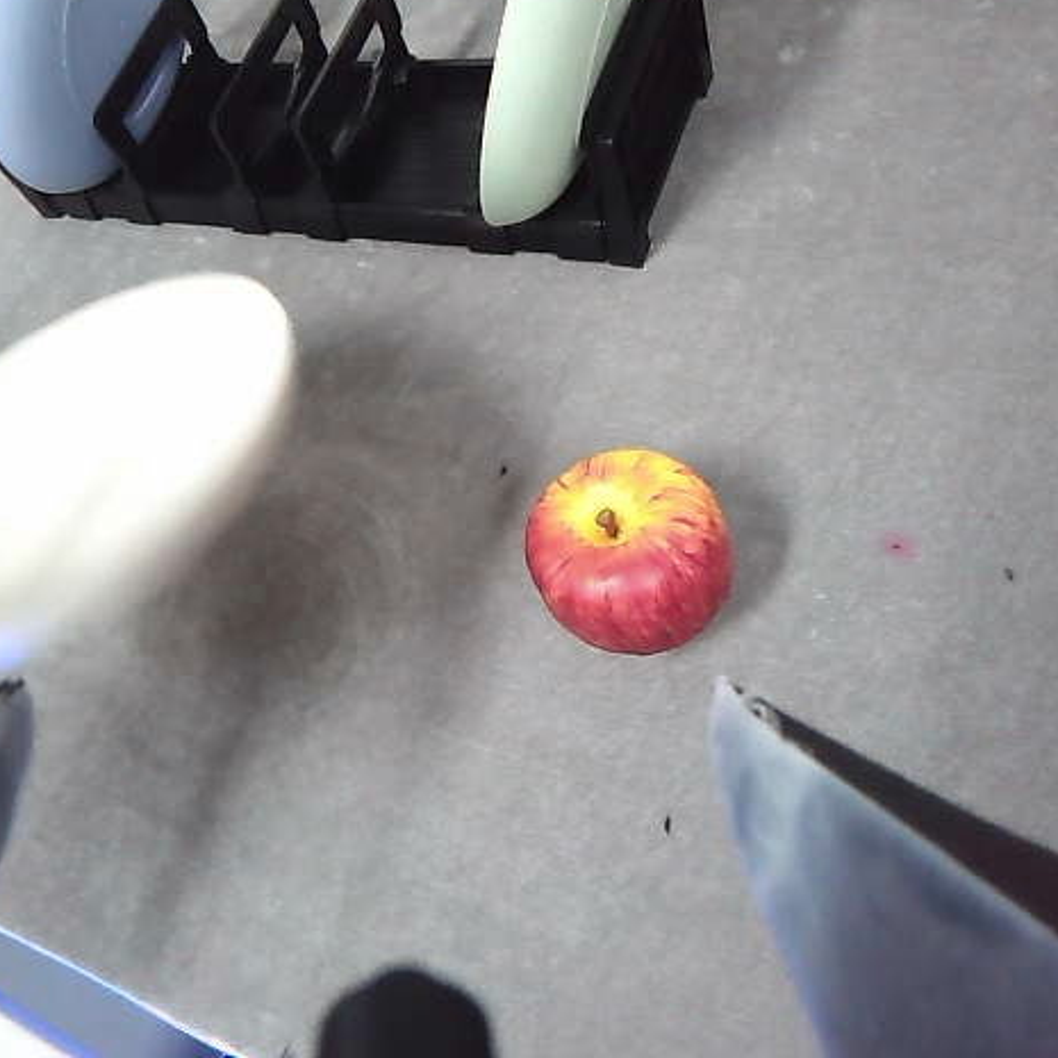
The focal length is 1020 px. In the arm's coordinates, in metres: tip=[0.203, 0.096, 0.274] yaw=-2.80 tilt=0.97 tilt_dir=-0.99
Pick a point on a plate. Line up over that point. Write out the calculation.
Plate: pixel (69, 478)
Spot straight below the gripper: (651, 983)
Offset right in the image ≈ -0.197 m
Offset up in the image ≈ 0.183 m
Image right, in the arm's axes = (cos(yaw), sin(yaw)) = (cos(-2.80), sin(-2.80)) = (-0.942, -0.335)
Image up, in the arm's axes = (-sin(yaw), cos(yaw)) = (0.335, -0.942)
Move = offset right × image right + offset up × image up = -0.197 × (-0.942, -0.335) + 0.183 × (0.335, -0.942) = (0.247, -0.106) m
Goal = tip + move = (0.203, 0.096) + (0.247, -0.106) = (0.450, -0.010) m
Length of the move = √(0.247² + (-0.106)²) = 0.269 m
Lined up before the move (within 0.02 m)? 0.269 ≥ 0.02, so no
